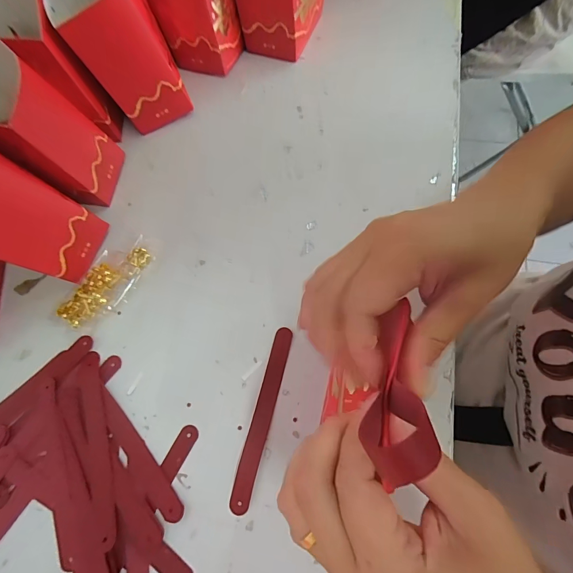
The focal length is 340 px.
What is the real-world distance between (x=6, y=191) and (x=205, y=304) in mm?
156

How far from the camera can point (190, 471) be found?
0.243m

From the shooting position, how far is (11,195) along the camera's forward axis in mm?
231

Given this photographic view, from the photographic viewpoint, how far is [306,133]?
1.127 feet

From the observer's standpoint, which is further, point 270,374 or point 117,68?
point 117,68

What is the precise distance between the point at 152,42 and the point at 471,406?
0.435 metres

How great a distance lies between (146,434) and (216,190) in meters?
0.221

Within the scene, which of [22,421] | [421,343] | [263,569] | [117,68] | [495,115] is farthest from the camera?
[495,115]

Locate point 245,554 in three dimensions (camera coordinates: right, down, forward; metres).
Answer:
(-0.027, 0.177, 0.223)

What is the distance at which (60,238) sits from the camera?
0.267 meters

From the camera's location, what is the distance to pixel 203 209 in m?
0.320

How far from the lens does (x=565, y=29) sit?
65.2cm

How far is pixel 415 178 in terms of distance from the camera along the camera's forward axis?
31.5 centimetres

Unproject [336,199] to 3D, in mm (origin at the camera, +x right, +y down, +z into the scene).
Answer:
(46, -79, 310)

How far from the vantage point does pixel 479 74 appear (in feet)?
2.412

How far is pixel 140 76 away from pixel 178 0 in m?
0.084

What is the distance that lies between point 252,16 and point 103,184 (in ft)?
0.749

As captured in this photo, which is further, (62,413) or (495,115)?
(495,115)

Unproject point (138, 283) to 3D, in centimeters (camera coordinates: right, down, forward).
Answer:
(-12.8, -0.3, 29.3)

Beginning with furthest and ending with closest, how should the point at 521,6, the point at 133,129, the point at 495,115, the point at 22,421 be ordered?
the point at 495,115
the point at 521,6
the point at 133,129
the point at 22,421

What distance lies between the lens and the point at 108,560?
22.1 centimetres

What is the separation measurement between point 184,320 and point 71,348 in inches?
3.68

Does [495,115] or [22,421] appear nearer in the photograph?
[22,421]
